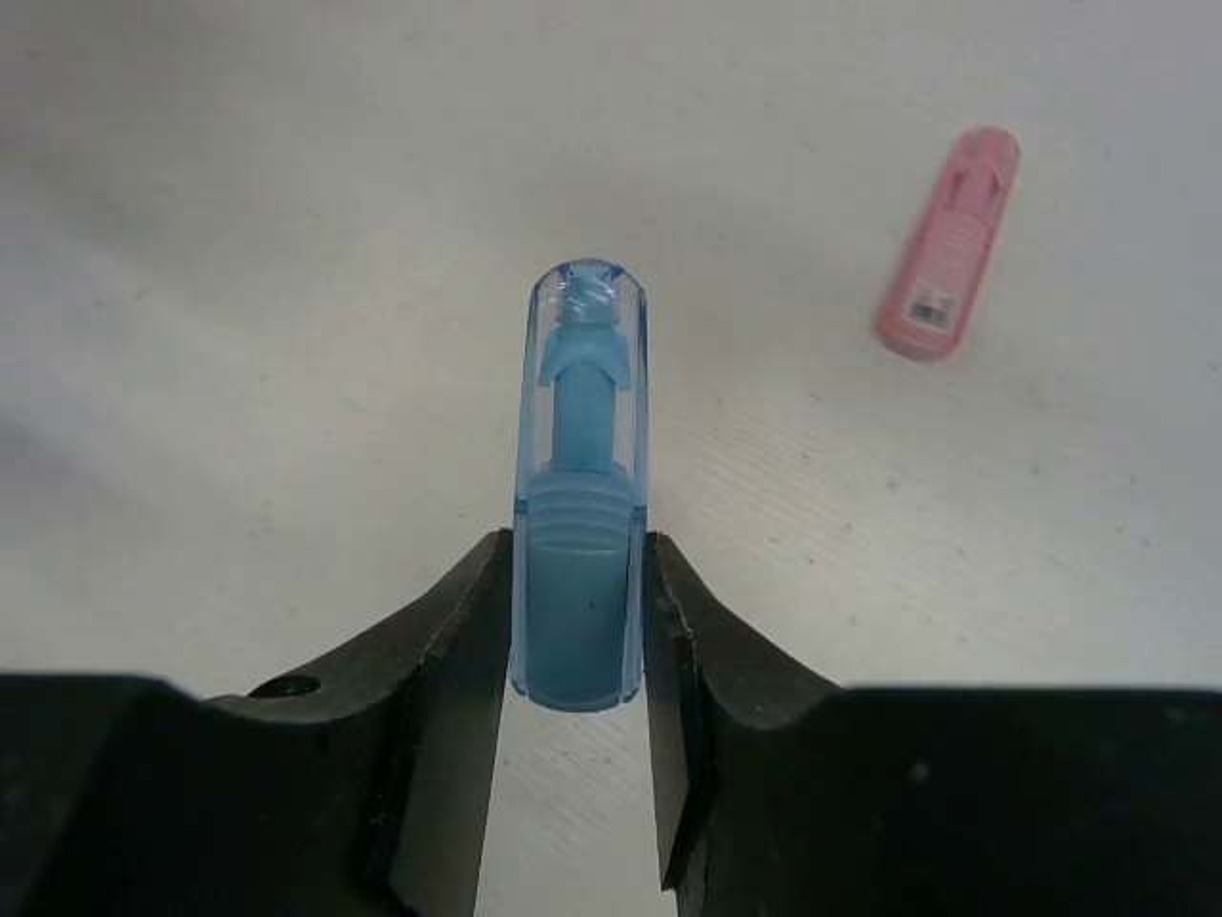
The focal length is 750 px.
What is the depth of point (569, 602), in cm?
13.4
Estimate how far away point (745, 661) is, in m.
0.085
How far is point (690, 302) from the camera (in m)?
0.272
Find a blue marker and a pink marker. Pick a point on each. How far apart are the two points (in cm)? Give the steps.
Blue marker: at (583, 434), depth: about 13.0 cm
Pink marker: at (923, 319), depth: about 24.9 cm
Offset across the image: about 11.8 cm
Depth offset = 24.9 - 13.0 = 11.9 cm
Total distance = sqrt(offset across the image^2 + depth offset^2) = sqrt(11.8^2 + 11.9^2) = 16.8 cm
